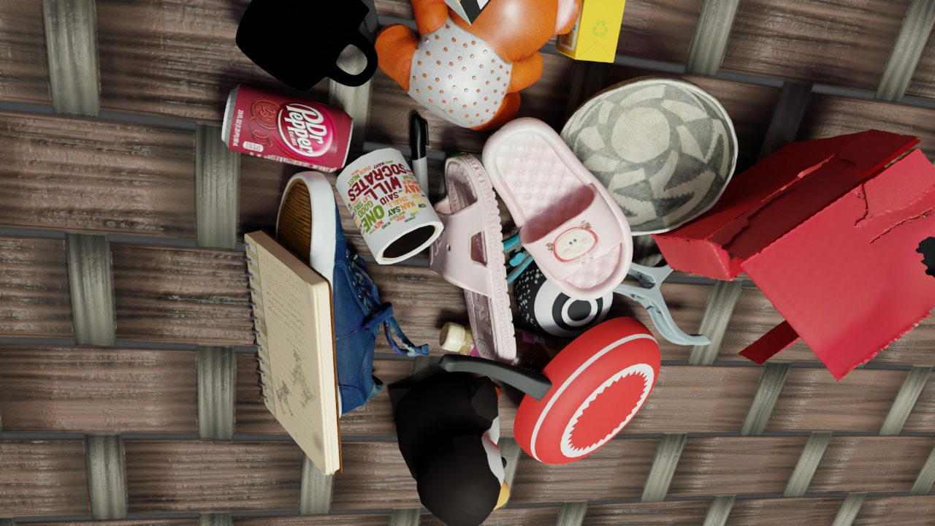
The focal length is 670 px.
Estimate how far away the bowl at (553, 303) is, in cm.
78.6
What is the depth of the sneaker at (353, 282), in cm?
72.6
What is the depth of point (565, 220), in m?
0.659
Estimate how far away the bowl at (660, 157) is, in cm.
70.5
